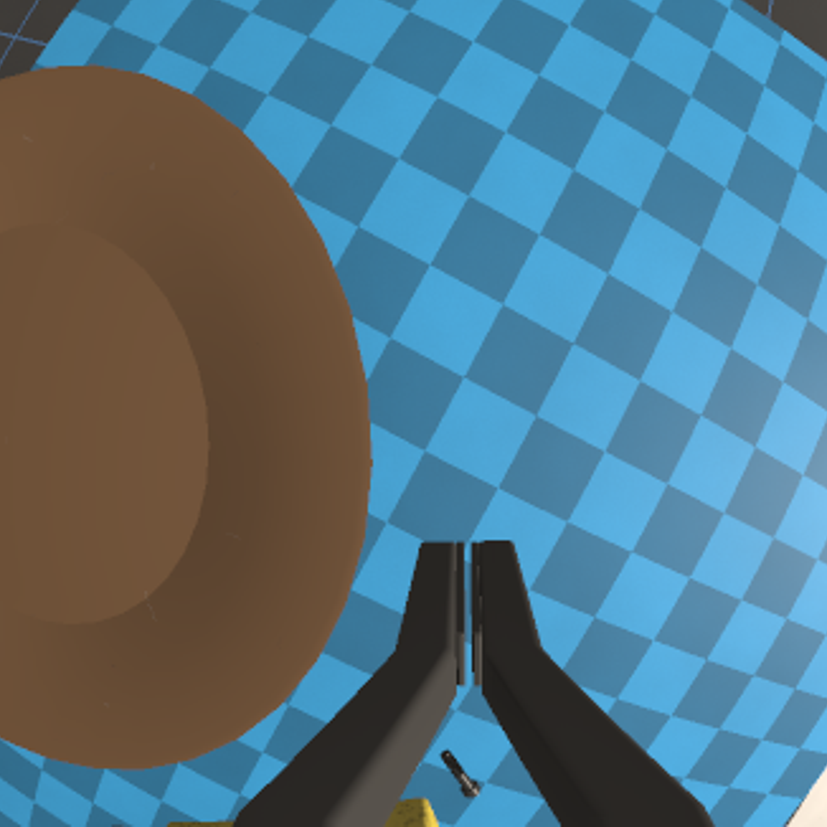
the bolt at (460, 774) distance (gripper tips) (centimeters): 11
fingertip plane to the plate at (95, 419) (centimeters): 6
left/right shift for the plate at (95, 419) (centimeters; positive means right): -11
